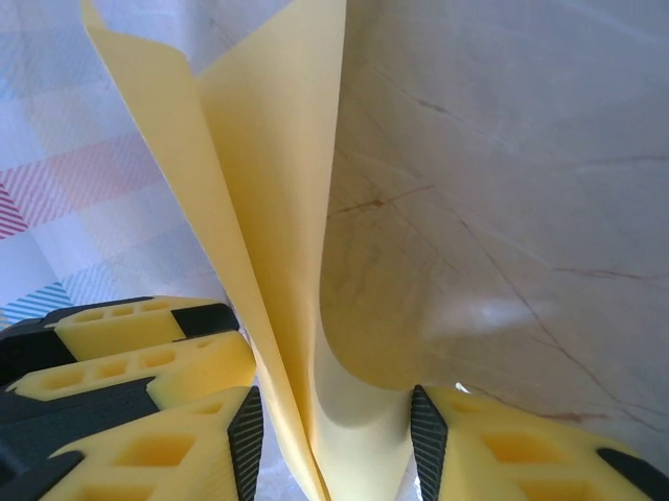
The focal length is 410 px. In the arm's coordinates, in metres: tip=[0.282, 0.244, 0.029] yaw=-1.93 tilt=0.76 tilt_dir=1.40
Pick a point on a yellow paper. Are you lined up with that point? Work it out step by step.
Yellow paper: at (245, 167)
Where the gripper would land if lowered vertically: (390, 354)
Error right in the picture ≈ -0.047 m
Error up in the picture ≈ 0.040 m
Picture right, in the arm's axes = (cos(yaw), sin(yaw)) = (cos(-1.93), sin(-1.93)) = (-0.352, -0.936)
Picture up, in the arm's axes = (-sin(yaw), cos(yaw)) = (0.936, -0.352)
Move = error right · picture right + error up · picture up = -0.047 · (-0.352, -0.936) + 0.040 · (0.936, -0.352) = (0.054, 0.030) m
Target = tip + move = (0.282, 0.244) + (0.054, 0.030) = (0.336, 0.274) m
Length of the move = √(0.054² + 0.030²) = 0.062 m
Lined up (within 0.02 m)? 0.062 ≥ 0.02, so no
